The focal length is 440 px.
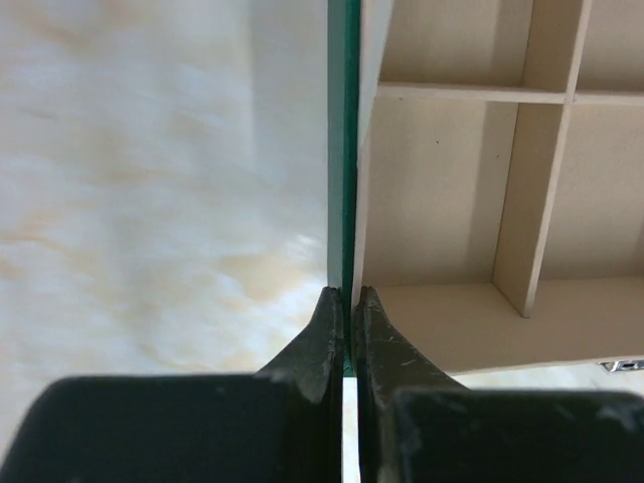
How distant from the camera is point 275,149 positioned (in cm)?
17.3

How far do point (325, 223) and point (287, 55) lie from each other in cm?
6.8

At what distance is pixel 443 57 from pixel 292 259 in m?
0.101

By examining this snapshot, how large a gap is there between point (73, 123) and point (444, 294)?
0.514ft

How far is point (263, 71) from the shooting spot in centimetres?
16.1

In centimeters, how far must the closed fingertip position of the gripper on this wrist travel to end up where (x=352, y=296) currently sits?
2.1

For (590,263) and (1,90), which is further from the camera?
(590,263)

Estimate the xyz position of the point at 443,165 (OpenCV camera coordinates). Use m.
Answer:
(0.047, -0.029, 0.166)

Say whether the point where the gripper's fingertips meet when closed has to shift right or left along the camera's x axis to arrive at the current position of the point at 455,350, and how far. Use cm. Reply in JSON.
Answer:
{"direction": "right", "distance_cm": 3.7}

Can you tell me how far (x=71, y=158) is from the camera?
0.558 feet

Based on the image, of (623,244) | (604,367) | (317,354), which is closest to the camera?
(317,354)

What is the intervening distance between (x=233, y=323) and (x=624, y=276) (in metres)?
0.182

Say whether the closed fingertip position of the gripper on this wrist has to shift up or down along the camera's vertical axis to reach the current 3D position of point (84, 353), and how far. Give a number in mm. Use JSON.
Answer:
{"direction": "down", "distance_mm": 32}

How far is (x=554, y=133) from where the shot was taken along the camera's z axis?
0.468 ft

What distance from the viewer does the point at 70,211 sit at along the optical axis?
0.178 m

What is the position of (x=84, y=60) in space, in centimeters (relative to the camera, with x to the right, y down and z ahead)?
(-8.3, -6.3, 15.6)

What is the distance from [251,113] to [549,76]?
108 millimetres

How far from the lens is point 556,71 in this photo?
0.455 ft

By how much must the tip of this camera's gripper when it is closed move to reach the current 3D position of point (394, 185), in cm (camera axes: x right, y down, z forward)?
(1.8, -4.1, 1.8)

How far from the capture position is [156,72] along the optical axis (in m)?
0.159

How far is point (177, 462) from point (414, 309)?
0.487ft

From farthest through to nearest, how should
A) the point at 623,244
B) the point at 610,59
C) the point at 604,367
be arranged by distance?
the point at 604,367
the point at 623,244
the point at 610,59

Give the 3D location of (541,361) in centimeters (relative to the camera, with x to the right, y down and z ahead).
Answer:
(7.8, 4.2, 14.7)

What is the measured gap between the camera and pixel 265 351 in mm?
214

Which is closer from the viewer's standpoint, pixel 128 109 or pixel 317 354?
pixel 317 354

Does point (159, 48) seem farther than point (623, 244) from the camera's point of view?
No

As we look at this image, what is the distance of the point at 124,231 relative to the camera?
0.601 ft
